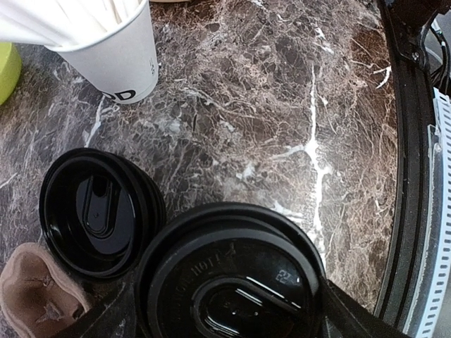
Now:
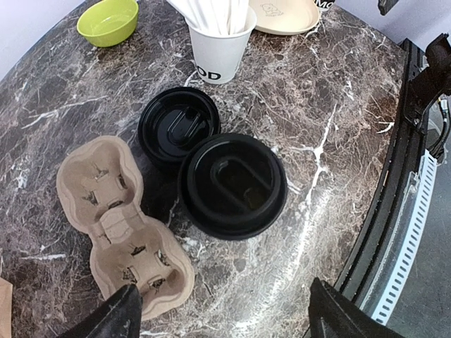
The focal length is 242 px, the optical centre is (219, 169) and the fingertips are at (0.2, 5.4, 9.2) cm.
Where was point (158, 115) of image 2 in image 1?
[60, 208]
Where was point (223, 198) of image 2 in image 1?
out of view
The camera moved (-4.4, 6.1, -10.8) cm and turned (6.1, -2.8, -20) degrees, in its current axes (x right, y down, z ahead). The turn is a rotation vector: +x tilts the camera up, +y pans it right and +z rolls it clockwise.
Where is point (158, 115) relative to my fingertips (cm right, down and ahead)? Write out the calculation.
Same point in image 1: (60, 208)
Lens distortion: too large to triangulate
Depth ≈ 26.3 cm
Right of the camera ≈ -6.9 cm
Down from the camera ≈ -6.1 cm
Offset = (right, down, depth) − fingertips = (-6.9, -6.1, 26.3) − (0.2, 5.4, 9.2) = (-7.1, -11.5, 17.1) cm
Between the fingers? no
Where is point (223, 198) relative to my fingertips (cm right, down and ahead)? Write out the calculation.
Same point in image 1: out of view, so can't triangulate
Depth ≈ 18.4 cm
Right of the camera = (x − centre x) × depth ÷ focal length = (223 − 219) × 18.4 ÷ 242 = 0.3 cm
Down from the camera = (y − centre y) × depth ÷ focal length = (198 − 169) × 18.4 ÷ 242 = 2.2 cm
Offset = (right, down, depth) − fingertips = (0.3, 2.2, 18.4) − (0.2, 5.4, 9.2) = (0.1, -3.2, 9.2) cm
Between the fingers? no
